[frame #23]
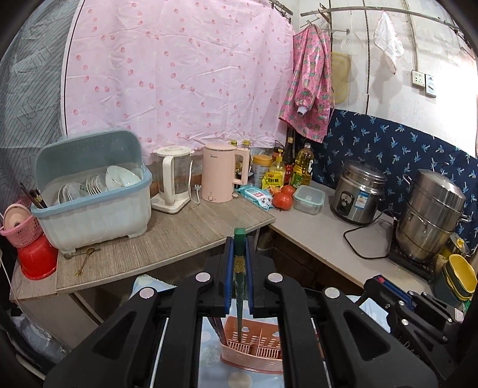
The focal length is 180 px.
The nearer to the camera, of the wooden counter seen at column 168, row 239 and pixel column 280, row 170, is the wooden counter seen at column 168, row 239.
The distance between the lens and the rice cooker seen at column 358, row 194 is 67.4cm.
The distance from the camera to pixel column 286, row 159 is 102.9cm.
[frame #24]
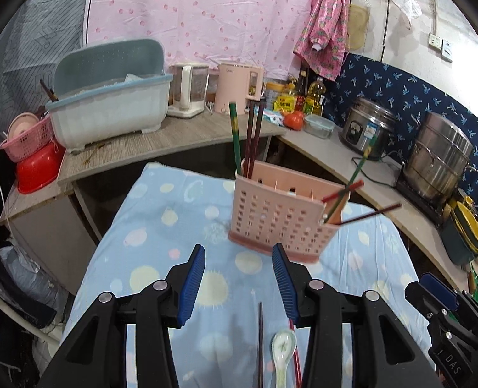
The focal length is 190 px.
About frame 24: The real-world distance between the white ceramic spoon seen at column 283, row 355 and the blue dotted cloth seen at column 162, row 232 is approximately 29.8cm.
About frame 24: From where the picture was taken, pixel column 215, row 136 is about 58.5cm away.
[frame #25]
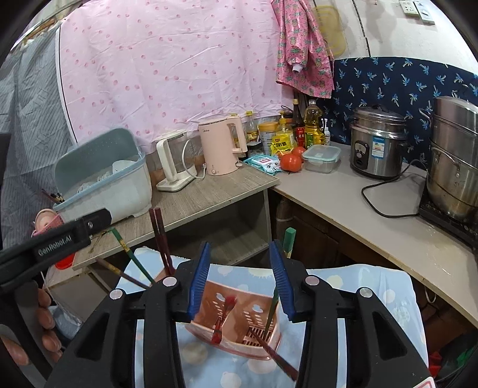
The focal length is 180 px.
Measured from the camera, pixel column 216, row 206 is 57.6cm away.
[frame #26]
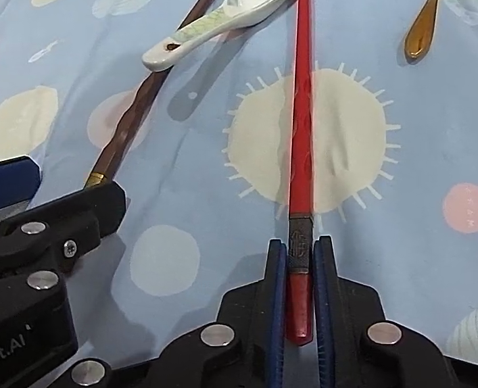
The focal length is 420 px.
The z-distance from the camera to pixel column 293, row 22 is 18.2cm.
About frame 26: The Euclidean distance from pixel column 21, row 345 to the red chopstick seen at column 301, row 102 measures 12.5cm.
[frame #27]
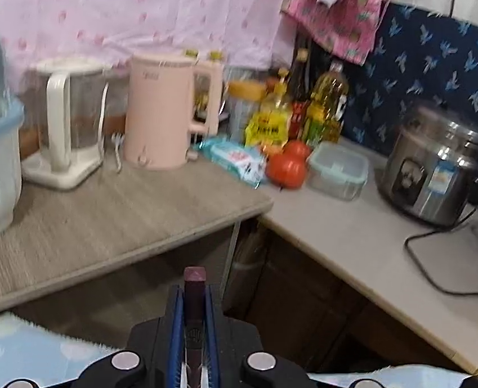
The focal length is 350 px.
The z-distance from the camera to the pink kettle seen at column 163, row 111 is 65.7cm.
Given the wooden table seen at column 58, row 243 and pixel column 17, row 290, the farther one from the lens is the wooden table seen at column 58, row 243.
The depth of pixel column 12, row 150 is 40.1cm.
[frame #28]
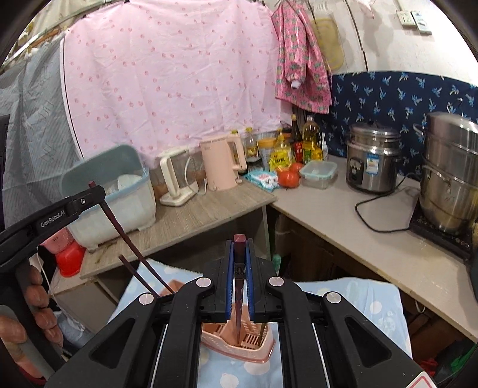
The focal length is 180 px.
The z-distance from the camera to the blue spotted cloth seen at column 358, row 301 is 28.9cm.
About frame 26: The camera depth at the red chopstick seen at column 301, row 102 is 15.4cm.
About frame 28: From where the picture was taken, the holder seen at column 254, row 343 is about 28.0cm away.
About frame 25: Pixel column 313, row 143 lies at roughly 82.7cm from the camera.
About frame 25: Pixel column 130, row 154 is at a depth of 64.2cm.
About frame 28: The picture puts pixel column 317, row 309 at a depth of 6.5cm.
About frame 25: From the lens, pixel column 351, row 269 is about 31.6cm away.
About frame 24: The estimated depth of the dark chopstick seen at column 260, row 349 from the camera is 20.8cm.
